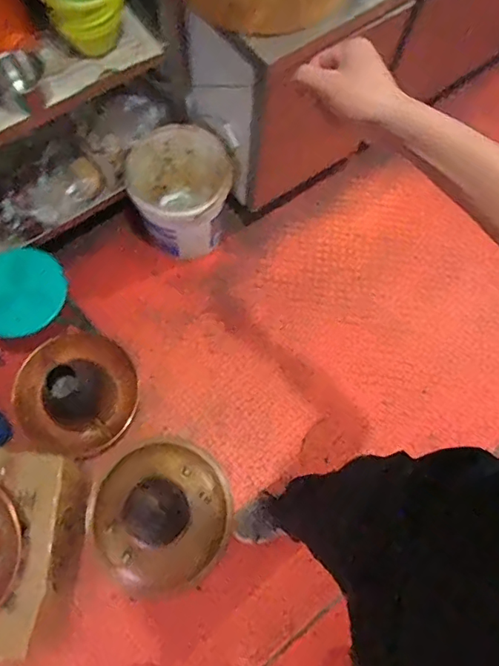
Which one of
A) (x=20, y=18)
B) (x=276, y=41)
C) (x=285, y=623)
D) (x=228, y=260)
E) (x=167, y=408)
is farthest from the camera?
(x=228, y=260)

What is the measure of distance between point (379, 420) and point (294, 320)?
1.377 feet

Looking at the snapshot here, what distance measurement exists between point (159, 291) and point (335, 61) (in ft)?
4.205

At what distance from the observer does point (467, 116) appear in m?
1.851

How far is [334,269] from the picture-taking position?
175.9 centimetres

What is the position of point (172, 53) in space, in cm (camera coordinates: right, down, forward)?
(-21.6, -78.1, 133.9)

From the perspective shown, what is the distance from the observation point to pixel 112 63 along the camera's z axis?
1.216 metres

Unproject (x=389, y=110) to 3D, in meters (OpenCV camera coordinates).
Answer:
(0.138, -0.219, 0.482)

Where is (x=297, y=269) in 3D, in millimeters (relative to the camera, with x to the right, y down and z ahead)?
(171, -226, 1759)

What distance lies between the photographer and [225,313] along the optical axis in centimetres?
172.0

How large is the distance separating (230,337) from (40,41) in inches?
39.74

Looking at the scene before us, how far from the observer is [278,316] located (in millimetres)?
1703

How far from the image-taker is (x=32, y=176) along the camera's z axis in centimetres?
143.6

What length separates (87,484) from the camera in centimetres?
128.6

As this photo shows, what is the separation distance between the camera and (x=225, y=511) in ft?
4.169

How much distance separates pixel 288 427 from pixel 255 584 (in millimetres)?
444

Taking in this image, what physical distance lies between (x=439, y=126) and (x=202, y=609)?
1.317 m

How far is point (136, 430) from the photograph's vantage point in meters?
1.509

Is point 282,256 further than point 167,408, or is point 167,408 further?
point 282,256

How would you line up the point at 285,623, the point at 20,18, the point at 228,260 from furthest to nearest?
1. the point at 228,260
2. the point at 285,623
3. the point at 20,18

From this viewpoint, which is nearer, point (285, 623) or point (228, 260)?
point (285, 623)

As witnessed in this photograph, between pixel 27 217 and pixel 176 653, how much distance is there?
1.282m

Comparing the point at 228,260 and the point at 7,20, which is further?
the point at 228,260
